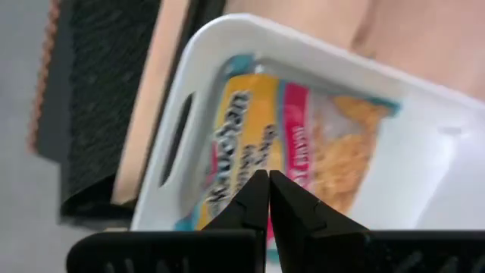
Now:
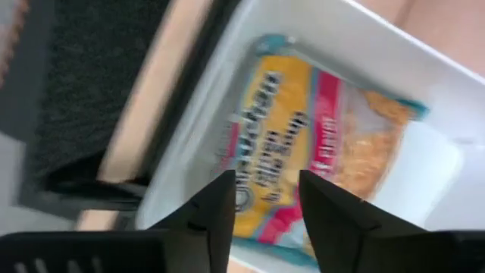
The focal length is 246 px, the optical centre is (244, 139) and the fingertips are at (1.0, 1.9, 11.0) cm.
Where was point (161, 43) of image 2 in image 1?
[147, 73]
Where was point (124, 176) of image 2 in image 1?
[130, 196]
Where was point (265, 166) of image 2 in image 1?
[245, 178]
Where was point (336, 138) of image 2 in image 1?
[310, 145]
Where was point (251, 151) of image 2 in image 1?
[230, 166]
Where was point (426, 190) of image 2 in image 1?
[414, 186]
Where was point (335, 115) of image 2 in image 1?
[305, 124]
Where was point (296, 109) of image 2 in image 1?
[267, 123]
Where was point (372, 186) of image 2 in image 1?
[351, 187]
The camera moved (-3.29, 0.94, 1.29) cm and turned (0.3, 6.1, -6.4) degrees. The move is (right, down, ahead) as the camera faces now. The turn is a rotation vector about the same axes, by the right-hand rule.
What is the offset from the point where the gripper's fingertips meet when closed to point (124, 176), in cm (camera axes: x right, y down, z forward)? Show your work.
Match in image 1: (130, 196)
Lens distortion: small
Corrected for the turn = (130, 196) rotated by (-0.3, -6.1, 6.4) degrees = (90, 185)
Parallax in x = 90 - 124 = -34 px
Pixels from centre = 90 - 244 = -154 px
Depth = (focal length · move right - pixels from centre · move ahead) / parallax = (246 · (-3.29) - (-154) · 1.29) / (-34) = (-809.34 - (-198.66)) / (-34) = -610.68 / (-34) = 18.0 cm
Right of the camera = (x - centre x) · depth / focal length = (124 - 244) · 18.0 / 246 = -8.8 cm
Down from the camera = (y - centre y) · depth / focal length = (176 - 139) · 18.0 / 246 = 2.7 cm
Offset = (right, down, depth) - fingertips = (-8.8, 2.7, 18.0) - (1.0, 1.9, 11.0) = (-9.8, 0.8, 7.0) cm
Between the fingers? no
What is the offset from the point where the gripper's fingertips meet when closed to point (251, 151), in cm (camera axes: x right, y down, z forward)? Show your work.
Match in image 1: (230, 166)
Lens distortion: small
Corrected for the turn = (230, 166) rotated by (-0.3, -6.1, 6.4) degrees = (200, 164)
Parallax in x = 200 - 251 = -51 px
Pixels from centre = 200 - 244 = -44 px
Depth = (focal length · move right - pixels from centre · move ahead) / parallax = (246 · (-3.29) - (-44) · 1.29) / (-51) = (-809.34 - (-56.76)) / (-51) = -752.58 / (-51) = 14.8 cm
Right of the camera = (x - centre x) · depth / focal length = (251 - 244) · 14.8 / 246 = 0.4 cm
Down from the camera = (y - centre y) · depth / focal length = (151 - 139) · 14.8 / 246 = 0.7 cm
Offset = (right, down, depth) - fingertips = (0.4, 0.7, 14.8) - (1.0, 1.9, 11.0) = (-0.6, -1.2, 3.8) cm
Between the fingers? no
